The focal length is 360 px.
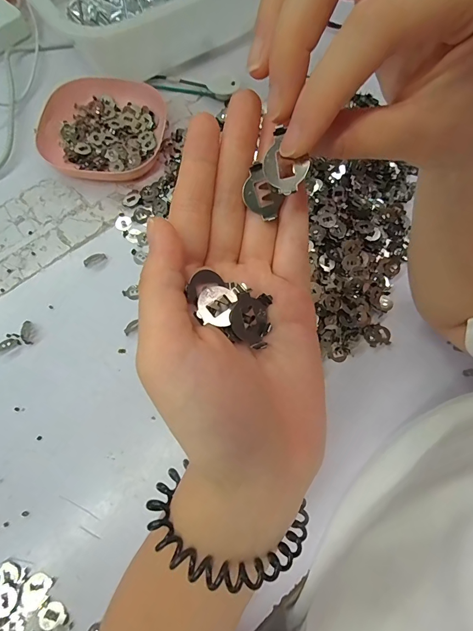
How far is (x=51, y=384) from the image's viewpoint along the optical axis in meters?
0.33

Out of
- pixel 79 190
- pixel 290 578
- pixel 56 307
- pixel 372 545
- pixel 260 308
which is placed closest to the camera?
pixel 260 308

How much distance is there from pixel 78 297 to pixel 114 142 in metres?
0.19

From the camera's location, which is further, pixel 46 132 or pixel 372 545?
pixel 46 132

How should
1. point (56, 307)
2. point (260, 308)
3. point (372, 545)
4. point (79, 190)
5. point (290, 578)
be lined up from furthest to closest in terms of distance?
point (79, 190)
point (56, 307)
point (290, 578)
point (372, 545)
point (260, 308)

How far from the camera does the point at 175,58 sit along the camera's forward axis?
17.43 inches

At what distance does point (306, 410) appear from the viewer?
0.436 feet

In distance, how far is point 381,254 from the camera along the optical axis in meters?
0.38

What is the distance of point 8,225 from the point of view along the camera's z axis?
0.38m

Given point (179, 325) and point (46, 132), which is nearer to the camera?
point (179, 325)

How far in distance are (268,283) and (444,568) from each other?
0.519 feet

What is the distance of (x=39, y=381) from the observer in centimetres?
32.9

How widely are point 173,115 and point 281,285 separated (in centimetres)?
38.6

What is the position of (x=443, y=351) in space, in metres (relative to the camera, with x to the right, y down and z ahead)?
(0.206, 0.036, 0.356)

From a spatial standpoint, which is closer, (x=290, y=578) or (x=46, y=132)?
(x=290, y=578)

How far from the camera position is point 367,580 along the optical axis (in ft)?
0.64

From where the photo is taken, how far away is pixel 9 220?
383mm

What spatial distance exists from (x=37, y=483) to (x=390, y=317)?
356 millimetres

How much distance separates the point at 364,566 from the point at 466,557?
5.9 cm

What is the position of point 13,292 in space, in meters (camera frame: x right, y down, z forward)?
(-0.220, -0.023, 0.355)

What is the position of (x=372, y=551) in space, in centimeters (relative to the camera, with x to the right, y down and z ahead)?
(7.8, 13.6, 20.6)

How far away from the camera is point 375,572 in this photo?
19.3cm

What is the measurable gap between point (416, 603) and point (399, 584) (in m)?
0.01
